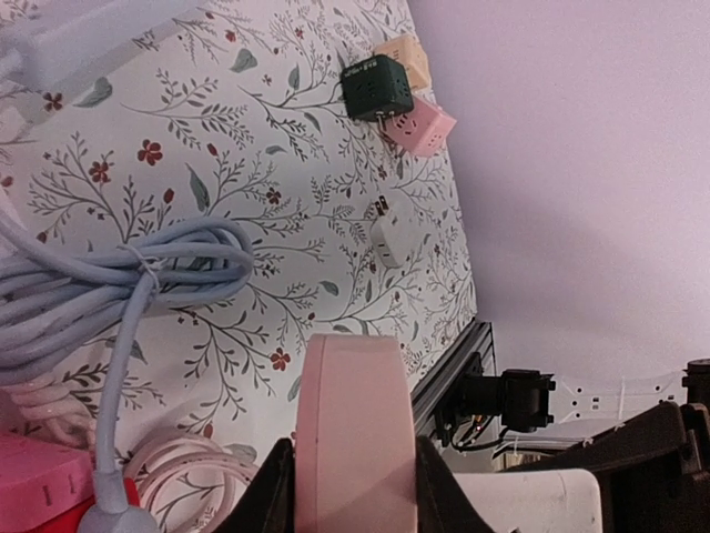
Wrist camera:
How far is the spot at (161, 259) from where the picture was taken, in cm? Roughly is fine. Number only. 16
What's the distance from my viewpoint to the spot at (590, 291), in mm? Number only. 606
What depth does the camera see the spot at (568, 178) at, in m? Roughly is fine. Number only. 0.59
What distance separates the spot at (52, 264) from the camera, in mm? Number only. 116
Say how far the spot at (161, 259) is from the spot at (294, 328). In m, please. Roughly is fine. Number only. 0.14
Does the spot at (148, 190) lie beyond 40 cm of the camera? nope
